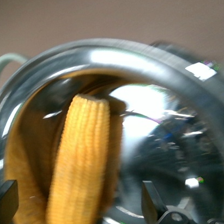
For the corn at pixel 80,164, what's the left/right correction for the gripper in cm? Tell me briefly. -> About 0.3cm left.
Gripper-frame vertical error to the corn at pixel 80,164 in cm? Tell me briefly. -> Nudge it 0.5cm up.
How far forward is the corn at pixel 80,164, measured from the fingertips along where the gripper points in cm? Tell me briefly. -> 3.5cm ahead.
